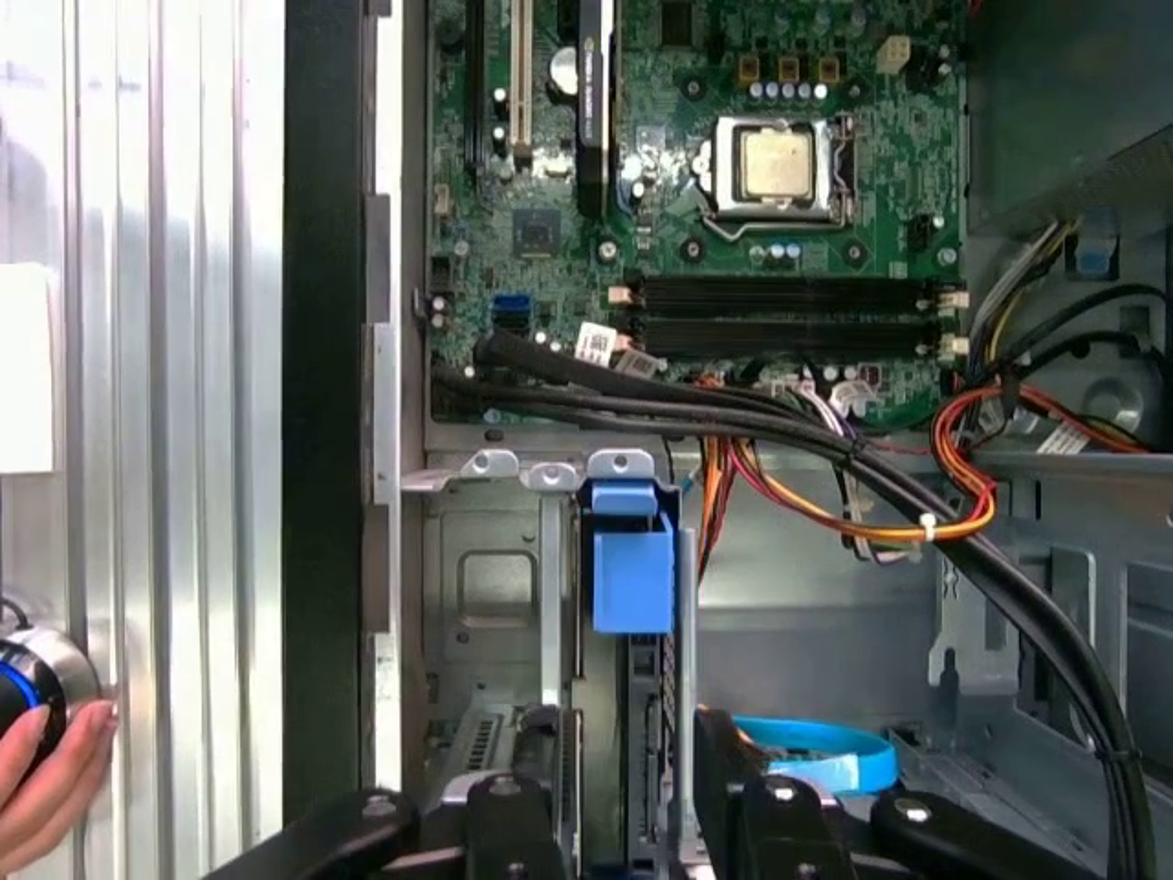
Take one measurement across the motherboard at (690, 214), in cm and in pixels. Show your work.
True size ~ 24.5 cm
Endpoints: (431, 214), (961, 214)
Apparent size = 961 - 431 = 530 px
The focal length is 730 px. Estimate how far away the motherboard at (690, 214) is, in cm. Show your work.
Distance = focal length * true size / apparent size = 730 * 24.5 / 530 = 33.7 cm
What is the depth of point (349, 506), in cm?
17.1
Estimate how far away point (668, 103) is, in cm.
33.2
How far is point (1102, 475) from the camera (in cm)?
24.6
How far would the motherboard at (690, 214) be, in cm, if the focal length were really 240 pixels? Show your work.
Distance = focal length * true size / apparent size = 240 * 24.5 / 530 = 11.1 cm
